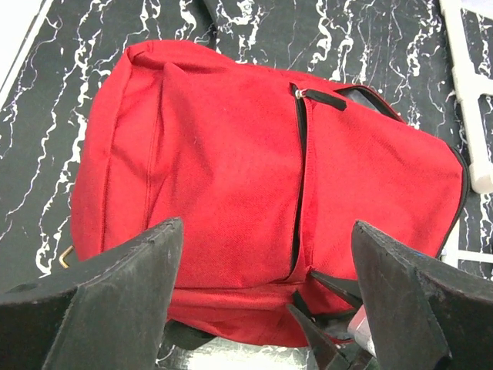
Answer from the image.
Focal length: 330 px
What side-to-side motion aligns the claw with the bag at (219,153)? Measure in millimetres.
left: 47
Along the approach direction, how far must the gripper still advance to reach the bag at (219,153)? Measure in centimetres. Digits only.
14.9
